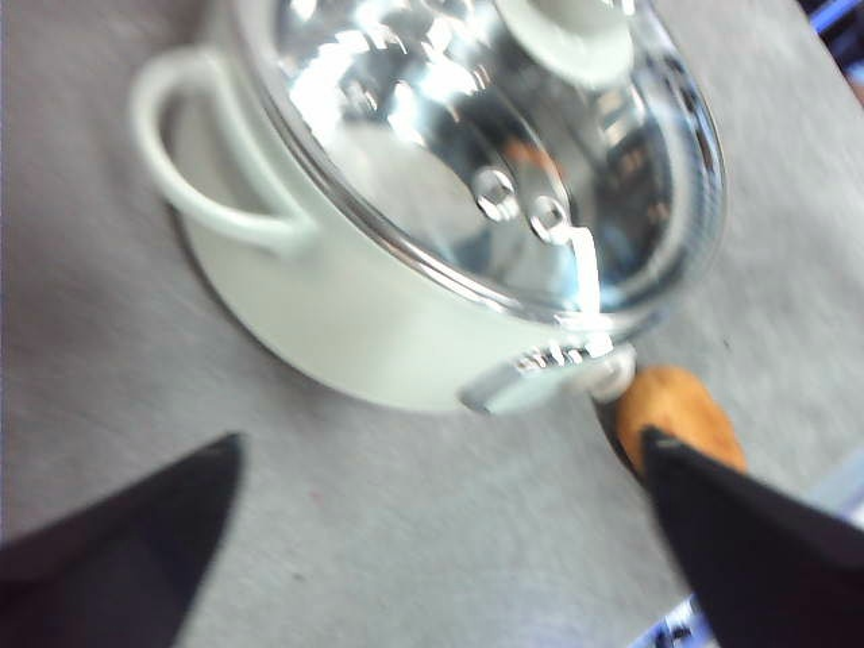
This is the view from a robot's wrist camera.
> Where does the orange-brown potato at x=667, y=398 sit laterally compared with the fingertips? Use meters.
0.140m right
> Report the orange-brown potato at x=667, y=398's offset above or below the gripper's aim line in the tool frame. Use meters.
0.105m down
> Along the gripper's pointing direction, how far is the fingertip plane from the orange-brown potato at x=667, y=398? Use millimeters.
approx. 227mm
